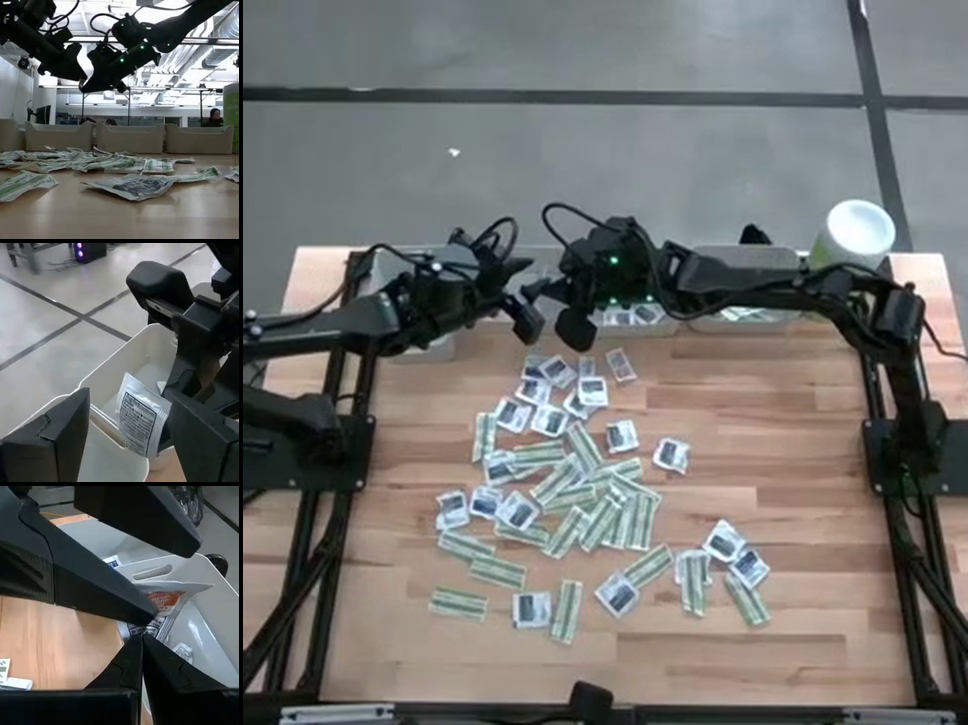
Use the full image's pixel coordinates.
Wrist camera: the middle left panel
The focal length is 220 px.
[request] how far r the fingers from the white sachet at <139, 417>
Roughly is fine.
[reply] Approx. 1 cm
